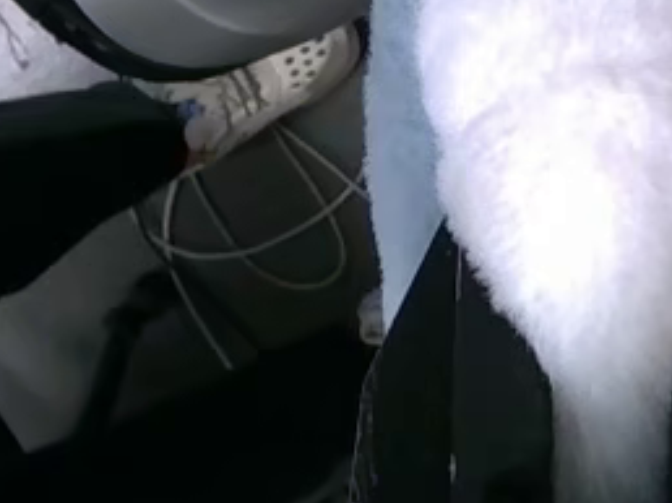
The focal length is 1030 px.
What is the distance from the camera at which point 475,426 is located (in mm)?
88

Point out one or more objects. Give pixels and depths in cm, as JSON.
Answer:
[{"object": "fluffy white plush charm", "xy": [597, 92], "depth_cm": 9.2}]

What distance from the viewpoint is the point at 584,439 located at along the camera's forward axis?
0.09 m

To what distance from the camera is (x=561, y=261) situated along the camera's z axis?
0.300 feet

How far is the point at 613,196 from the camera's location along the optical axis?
0.292 feet

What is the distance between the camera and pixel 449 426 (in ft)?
0.29

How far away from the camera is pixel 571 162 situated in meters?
0.09
